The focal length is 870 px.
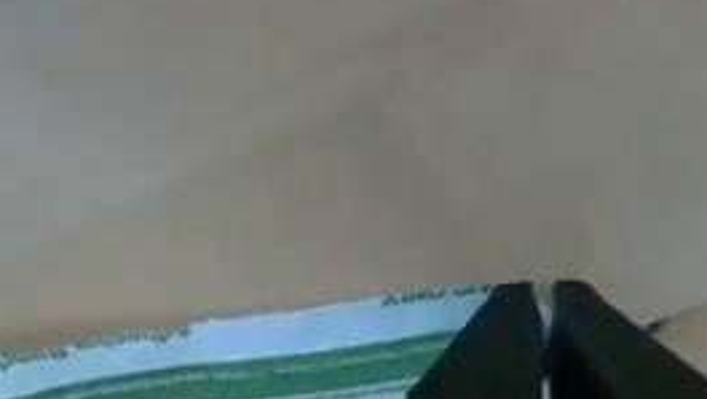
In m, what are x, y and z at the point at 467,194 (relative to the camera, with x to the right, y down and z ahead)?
(0.013, -0.001, 0.095)

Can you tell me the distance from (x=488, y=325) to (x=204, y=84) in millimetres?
38

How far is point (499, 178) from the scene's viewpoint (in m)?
0.094

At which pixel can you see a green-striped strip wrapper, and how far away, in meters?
(212,392), 0.118 meters

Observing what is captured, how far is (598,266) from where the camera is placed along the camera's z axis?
0.099 m

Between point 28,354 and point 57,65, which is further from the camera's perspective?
point 28,354

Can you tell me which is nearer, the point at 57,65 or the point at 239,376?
the point at 57,65

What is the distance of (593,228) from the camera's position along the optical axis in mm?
96

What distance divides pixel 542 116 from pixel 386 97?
16mm

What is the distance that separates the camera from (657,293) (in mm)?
100

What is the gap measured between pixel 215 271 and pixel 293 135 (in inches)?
0.86

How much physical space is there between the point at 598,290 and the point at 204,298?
4.7 centimetres

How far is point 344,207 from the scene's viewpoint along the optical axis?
98 mm

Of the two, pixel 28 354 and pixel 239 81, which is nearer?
pixel 239 81

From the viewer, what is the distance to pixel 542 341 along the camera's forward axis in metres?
0.086

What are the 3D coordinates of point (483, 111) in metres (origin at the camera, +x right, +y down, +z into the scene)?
(0.014, -0.009, 0.089)

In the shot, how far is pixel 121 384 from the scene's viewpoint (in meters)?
0.118

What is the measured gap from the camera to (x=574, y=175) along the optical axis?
92 millimetres
